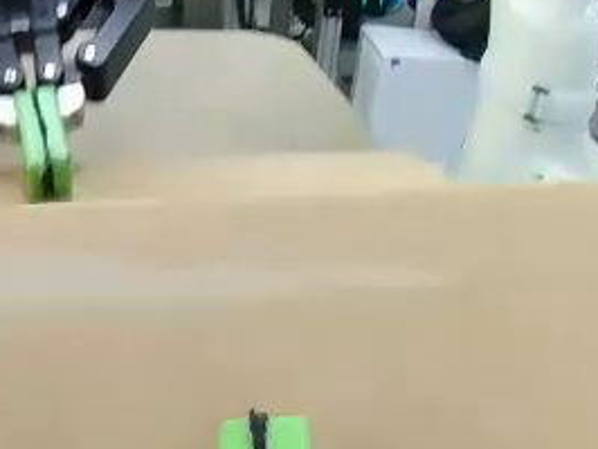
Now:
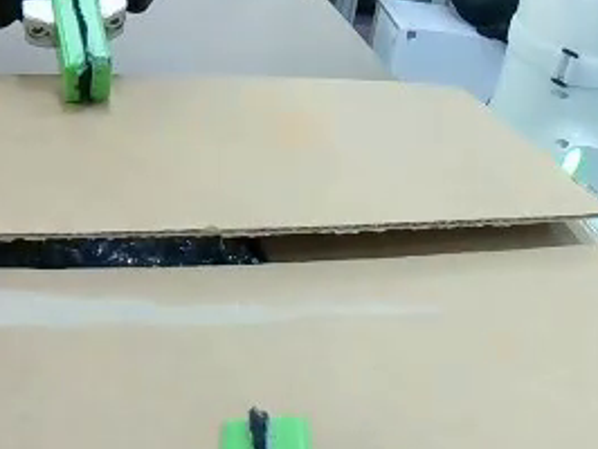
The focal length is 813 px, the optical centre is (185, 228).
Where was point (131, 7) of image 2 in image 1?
[91, 99]
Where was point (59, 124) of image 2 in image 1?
[29, 226]
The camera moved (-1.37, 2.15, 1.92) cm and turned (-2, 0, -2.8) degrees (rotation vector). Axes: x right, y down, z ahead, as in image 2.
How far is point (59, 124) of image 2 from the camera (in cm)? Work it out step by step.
Match in image 1: (29, 226)
Lens distortion: small
Without the rotation = (29, 226) rotated by (2, 0, 2.8) degrees = (30, 190)
Parallax in y = 190 − 124 = 66 px
Pixels from centre = 190 − 228 = -38 px
Depth = (focal length × move down − pixels from centre × move ahead) ÷ parallax = (813 × 2.15 − (-38) × 1.92) ÷ 66 = (1747.95 − (-72.96)) ÷ 66 = 1820.91 ÷ 66 = 27.6 cm
